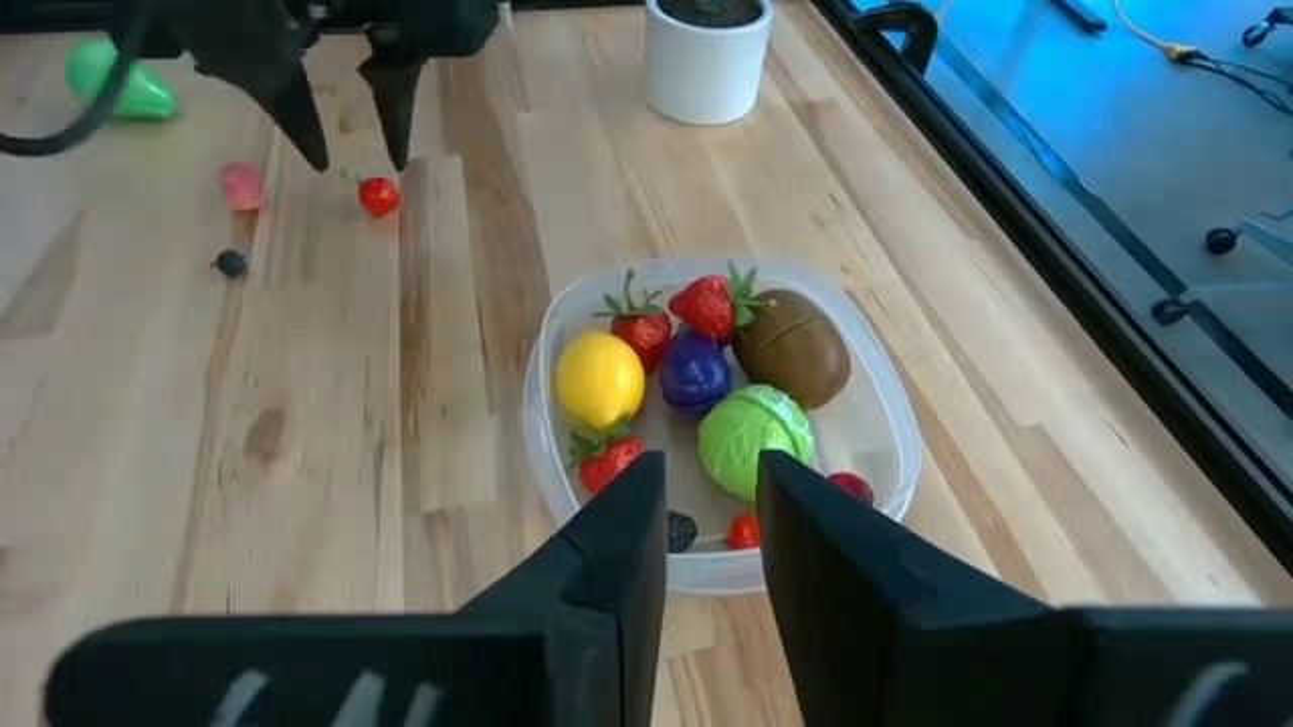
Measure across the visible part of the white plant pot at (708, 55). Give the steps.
Actual size ≈ 9.0 cm
Edges: (645, 62), (762, 62)
Size in pixels = 762 − 645 = 117 px
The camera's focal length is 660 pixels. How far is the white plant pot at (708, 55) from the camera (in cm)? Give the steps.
Distance = focal length × actual size ÷ size in pixels = 660 × 9.0 ÷ 117 = 50.8 cm
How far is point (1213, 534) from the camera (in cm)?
32.8
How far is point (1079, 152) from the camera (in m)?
2.31
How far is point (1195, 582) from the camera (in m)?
0.31
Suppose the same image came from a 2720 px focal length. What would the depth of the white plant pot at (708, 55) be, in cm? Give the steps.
Distance = focal length × actual size ÷ size in pixels = 2720 × 9.0 ÷ 117 = 209.2 cm
